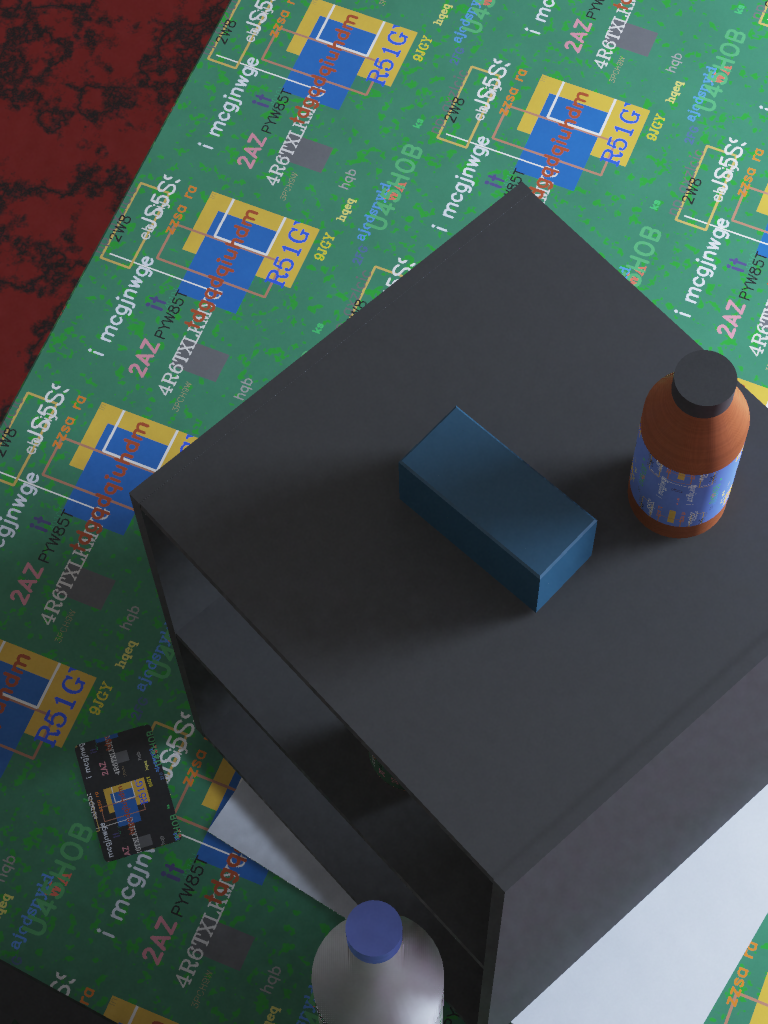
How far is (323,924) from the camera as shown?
4.902 ft

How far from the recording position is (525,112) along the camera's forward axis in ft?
5.748

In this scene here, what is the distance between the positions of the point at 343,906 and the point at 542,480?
46.3 centimetres

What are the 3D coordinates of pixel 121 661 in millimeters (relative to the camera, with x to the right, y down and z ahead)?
(-183, 104, 1572)

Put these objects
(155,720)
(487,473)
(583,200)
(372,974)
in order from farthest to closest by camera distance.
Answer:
(583,200) → (155,720) → (372,974) → (487,473)

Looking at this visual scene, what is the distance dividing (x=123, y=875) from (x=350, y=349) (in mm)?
462

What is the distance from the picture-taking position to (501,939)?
1.199 m

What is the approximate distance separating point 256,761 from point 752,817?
0.336 metres

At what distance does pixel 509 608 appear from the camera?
45.85 inches

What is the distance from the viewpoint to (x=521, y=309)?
1236 mm

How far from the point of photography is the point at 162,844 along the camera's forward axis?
4.977 ft

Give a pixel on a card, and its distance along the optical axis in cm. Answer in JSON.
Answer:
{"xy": [128, 793], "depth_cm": 153.2}

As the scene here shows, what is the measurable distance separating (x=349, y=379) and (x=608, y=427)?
0.465 ft

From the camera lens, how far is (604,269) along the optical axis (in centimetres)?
124.6

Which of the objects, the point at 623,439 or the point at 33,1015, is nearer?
the point at 623,439

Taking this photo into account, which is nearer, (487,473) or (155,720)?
(487,473)

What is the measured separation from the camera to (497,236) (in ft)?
4.118

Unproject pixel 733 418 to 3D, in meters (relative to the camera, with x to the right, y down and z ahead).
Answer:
(0.168, -0.045, 1.088)
